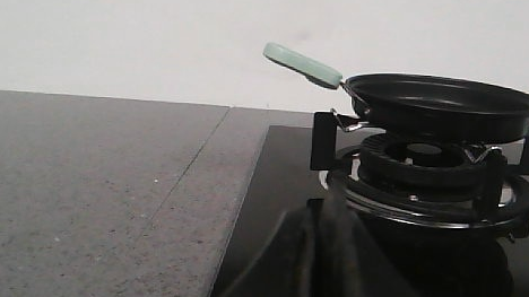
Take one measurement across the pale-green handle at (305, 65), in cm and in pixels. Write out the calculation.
True span ~ 6.2 cm
Endpoints: (265, 46), (340, 83)
Apparent span = sqrt((340 - 265)**2 + (83 - 46)**2) = 84 px
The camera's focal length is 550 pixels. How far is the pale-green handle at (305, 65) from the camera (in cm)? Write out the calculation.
Distance = focal length * true span / apparent span = 550 * 6.2 / 84 = 40.6 cm
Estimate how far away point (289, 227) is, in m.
0.11
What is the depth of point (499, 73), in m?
0.74
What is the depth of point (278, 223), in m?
0.37
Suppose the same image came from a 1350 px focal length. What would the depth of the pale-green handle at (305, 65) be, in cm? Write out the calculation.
Distance = focal length * true span / apparent span = 1350 * 6.2 / 84 = 99.6 cm
